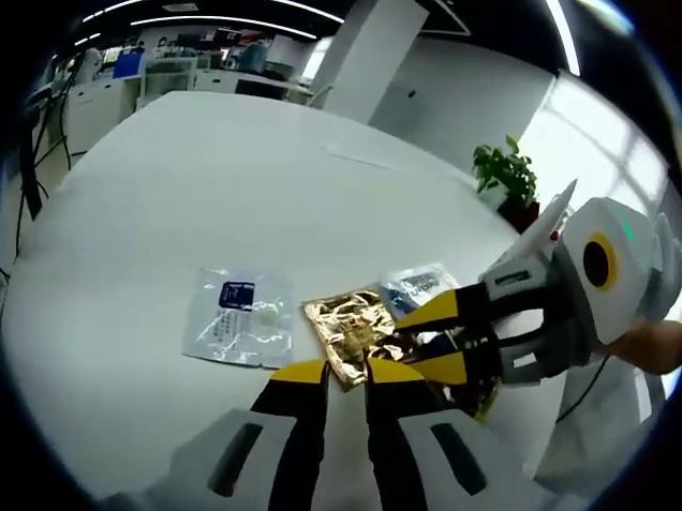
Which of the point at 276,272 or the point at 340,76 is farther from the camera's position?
the point at 340,76

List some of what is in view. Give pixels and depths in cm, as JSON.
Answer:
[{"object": "crumpled gold foil sachet", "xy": [347, 326], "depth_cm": 14.9}, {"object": "potted plant", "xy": [505, 170], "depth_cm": 74.1}, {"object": "blue label", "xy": [237, 295], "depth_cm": 13.4}, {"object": "white table", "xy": [213, 181], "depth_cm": 20.8}]

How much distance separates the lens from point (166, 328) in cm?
9.7

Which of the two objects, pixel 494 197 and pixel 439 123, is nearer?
pixel 494 197

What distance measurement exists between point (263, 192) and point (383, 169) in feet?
1.036

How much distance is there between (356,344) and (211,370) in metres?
0.091

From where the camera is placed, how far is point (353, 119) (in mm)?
2612

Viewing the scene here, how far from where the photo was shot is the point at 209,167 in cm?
22.3

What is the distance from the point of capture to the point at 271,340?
0.404ft

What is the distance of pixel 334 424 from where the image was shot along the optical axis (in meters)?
0.099

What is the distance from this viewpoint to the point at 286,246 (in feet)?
0.603

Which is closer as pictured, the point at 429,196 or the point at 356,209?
the point at 356,209

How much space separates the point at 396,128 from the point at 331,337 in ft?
11.497

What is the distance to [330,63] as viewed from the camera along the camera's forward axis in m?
2.096

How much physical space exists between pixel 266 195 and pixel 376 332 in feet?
0.567

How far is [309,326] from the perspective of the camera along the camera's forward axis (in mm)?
140

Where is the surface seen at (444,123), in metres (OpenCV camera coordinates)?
(1.322, -1.703, 2.345)

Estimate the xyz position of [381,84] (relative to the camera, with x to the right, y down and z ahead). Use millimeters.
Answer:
(503, -2213, 2281)
